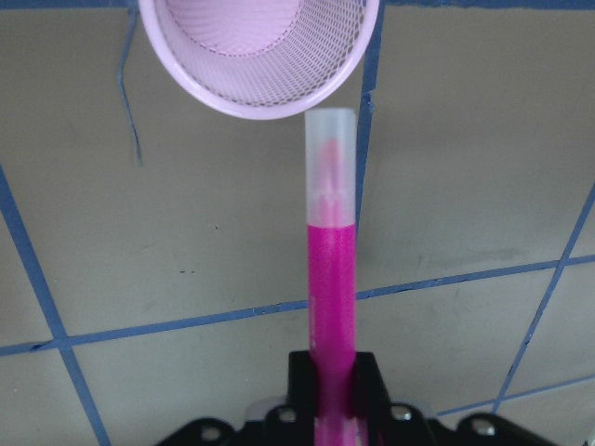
Input: In this image, which is closer: pixel (x=326, y=59) or pixel (x=261, y=191)? Tell me briefly.
Output: Comparing pixel (x=326, y=59) and pixel (x=261, y=191), the smaller distance from the camera belongs to pixel (x=326, y=59).
Input: How far does pixel (x=462, y=106) lie from the point of view of this shot? Give it in cm. Tell me briefly.
Output: Pixel (x=462, y=106) appears at a camera distance of 31.5 cm.
Input: Report the point-to-point distance between pixel (x=250, y=173) and pixel (x=326, y=59). Give it in cm. Tell me briefly.
Output: From pixel (x=250, y=173) to pixel (x=326, y=59) it is 12.6 cm.
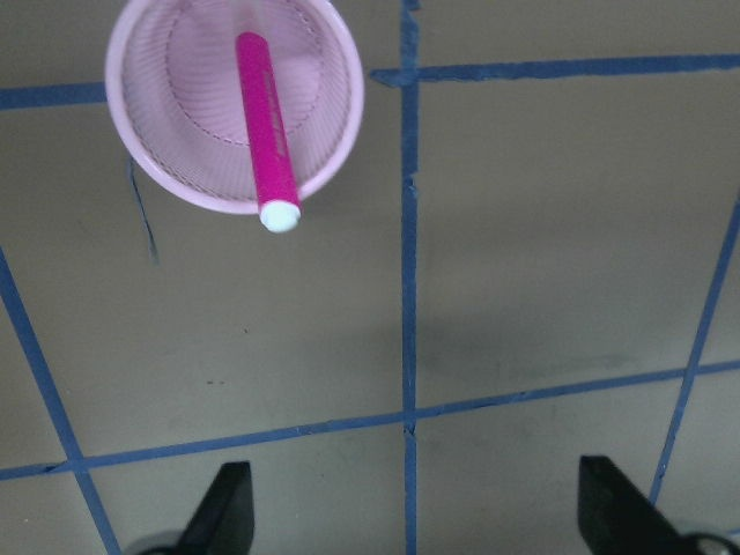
Input: In this image, which is closer: pixel (x=651, y=391) or pixel (x=222, y=209)? Tell me briefly.
Output: Comparing pixel (x=651, y=391) and pixel (x=222, y=209), the smaller distance from the camera belongs to pixel (x=222, y=209).
Input: How far does pixel (x=459, y=352) lie from the point of view of this shot? Give it in cm. Tell me briefly.
Output: Pixel (x=459, y=352) appears at a camera distance of 38.8 cm.
Input: Report the point-to-point distance between pixel (x=651, y=391) and pixel (x=212, y=291). Give it in cm. Tell me briefly.
Output: From pixel (x=651, y=391) to pixel (x=212, y=291) it is 35.9 cm.
